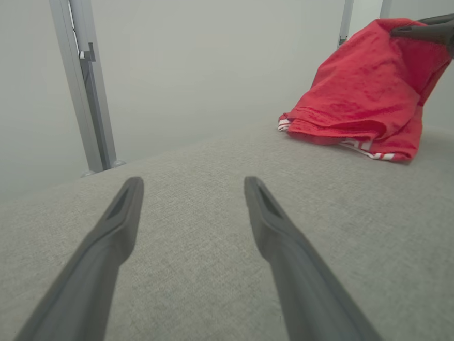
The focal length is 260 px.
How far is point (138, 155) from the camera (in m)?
0.628
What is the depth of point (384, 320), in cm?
12.1
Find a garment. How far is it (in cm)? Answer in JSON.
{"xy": [359, 93], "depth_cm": 31.3}
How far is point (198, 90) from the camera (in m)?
0.654
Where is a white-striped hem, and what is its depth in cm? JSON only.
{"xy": [363, 150], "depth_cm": 29.8}
